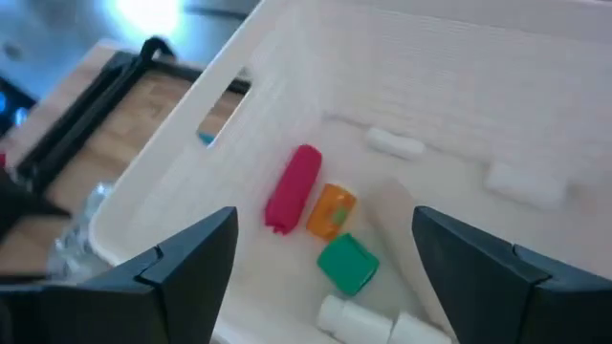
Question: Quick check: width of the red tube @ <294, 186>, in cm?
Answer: 4.0 centimetres

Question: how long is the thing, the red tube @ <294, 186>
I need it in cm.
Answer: 11.8 centimetres

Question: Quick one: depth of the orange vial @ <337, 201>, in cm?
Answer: 38.1 centimetres

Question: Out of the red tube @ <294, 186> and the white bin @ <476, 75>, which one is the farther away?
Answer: the red tube

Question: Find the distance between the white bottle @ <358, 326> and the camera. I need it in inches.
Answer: 12.2 inches

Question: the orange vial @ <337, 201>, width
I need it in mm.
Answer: 41 millimetres

